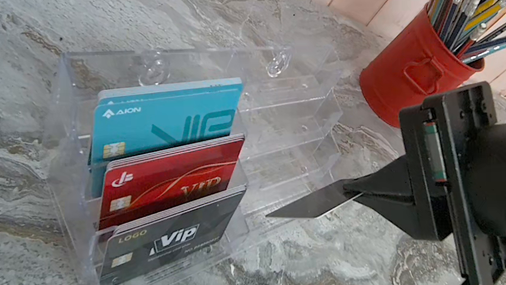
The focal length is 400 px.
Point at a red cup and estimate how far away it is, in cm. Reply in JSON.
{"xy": [417, 69], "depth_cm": 44.8}
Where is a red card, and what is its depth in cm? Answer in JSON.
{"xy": [156, 180], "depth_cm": 22.4}
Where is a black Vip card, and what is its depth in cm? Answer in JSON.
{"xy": [175, 232], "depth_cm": 24.2}
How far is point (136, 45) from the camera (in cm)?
34.3
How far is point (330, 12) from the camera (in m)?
0.559
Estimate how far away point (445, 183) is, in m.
0.212
